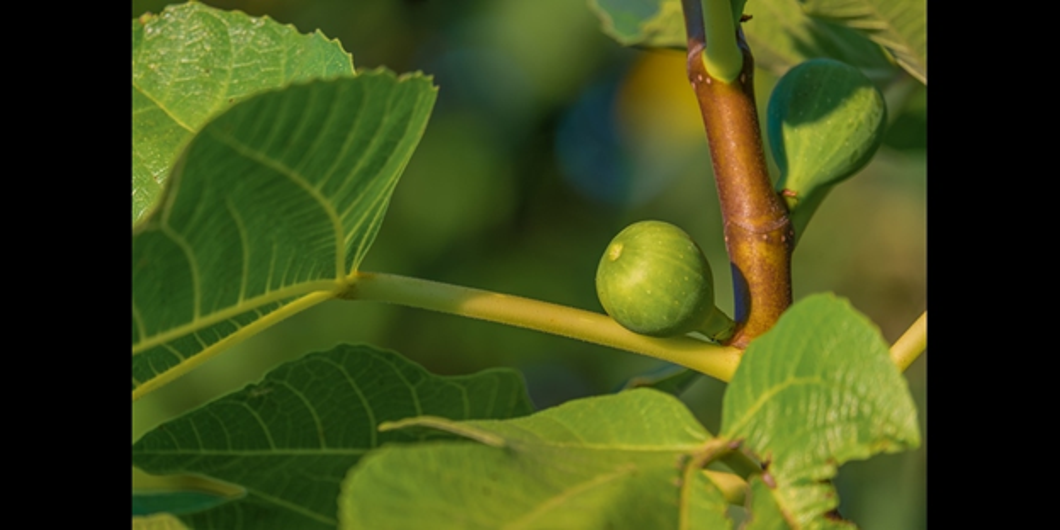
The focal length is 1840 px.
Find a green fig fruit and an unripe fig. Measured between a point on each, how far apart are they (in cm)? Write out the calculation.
Green fig fruit: pixel (659, 282), depth ~ 39.6 cm
Unripe fig: pixel (821, 131), depth ~ 43.8 cm
Difference across the image ~ 5.5 cm
Depth difference = 43.8 - 39.6 = 4.2 cm
Distance = sqrt(difference across the image**2 + depth difference**2) = sqrt(5.5**2 + 4.2**2) = 6.9 cm
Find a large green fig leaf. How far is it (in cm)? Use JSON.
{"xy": [269, 213], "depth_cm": 37.0}
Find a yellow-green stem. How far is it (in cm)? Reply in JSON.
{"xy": [542, 320], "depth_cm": 40.2}
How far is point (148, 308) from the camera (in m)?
0.36
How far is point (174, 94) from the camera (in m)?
0.44
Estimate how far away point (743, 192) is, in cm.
41.3
